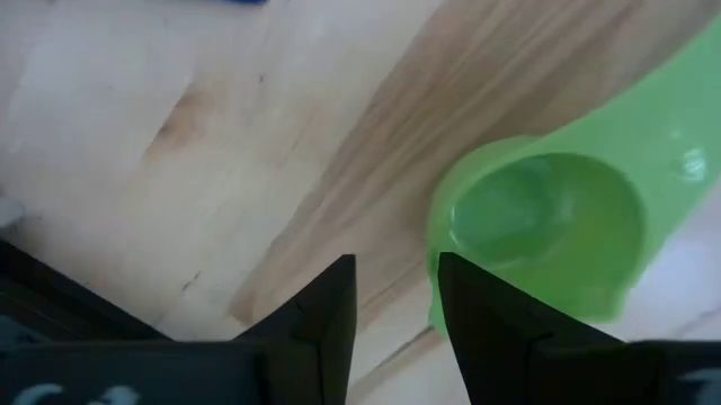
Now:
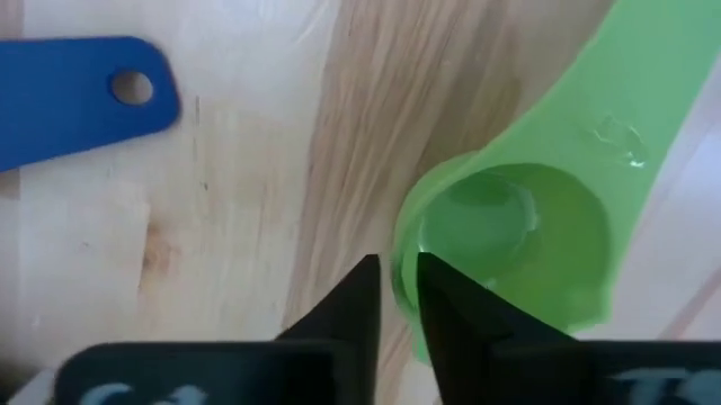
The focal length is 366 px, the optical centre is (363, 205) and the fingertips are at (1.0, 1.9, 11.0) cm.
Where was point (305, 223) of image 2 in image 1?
[340, 157]
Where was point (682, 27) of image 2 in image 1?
out of view
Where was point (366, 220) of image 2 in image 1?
[399, 177]
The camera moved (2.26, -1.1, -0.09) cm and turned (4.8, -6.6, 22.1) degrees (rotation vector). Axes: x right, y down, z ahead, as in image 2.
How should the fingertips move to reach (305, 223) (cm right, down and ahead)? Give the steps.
In image 1: (340, 157)
Lens distortion: small
Without the rotation = (340, 157) rotated by (-4.8, 6.6, -22.1) degrees = (371, 191)
Parallax in x = 371 - 305 = 66 px
Pixels from centre = 371 - 363 = 8 px
Depth = (focal length × move right - pixels from centre × move ahead) / parallax = (366 × 2.26 - 8 × (-0.09)) / 66 = (827.16 - (-0.72)) / 66 = 827.88 / 66 = 12.5 cm
Right of the camera = (x - centre x) × depth / focal length = (305 - 363) × 12.5 / 366 = -2.0 cm
Down from the camera = (y - centre y) × depth / focal length = (223 - 205) × 12.5 / 366 = 0.6 cm
From the fingertips = (right, down, depth) - fingertips = (-2.0, 0.6, 12.5) - (1.0, 1.9, 11.0) = (-3.0, -1.3, 1.5) cm
Between the fingers? no
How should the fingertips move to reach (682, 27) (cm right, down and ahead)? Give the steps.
In image 1: out of view, so can't triangulate
Estimated depth ≈ 9.3 cm
Right of the camera = (x - centre x) × depth / focal length = (682 - 363) × 9.3 / 366 = 8.1 cm
Down from the camera = (y - centre y) × depth / focal length = (27 - 205) × 9.3 / 366 = -4.5 cm
From the fingertips = (right, down, depth) - fingertips = (8.1, -4.5, 9.3) - (1.0, 1.9, 11.0) = (7.1, -6.4, -1.7) cm
Between the fingers? no
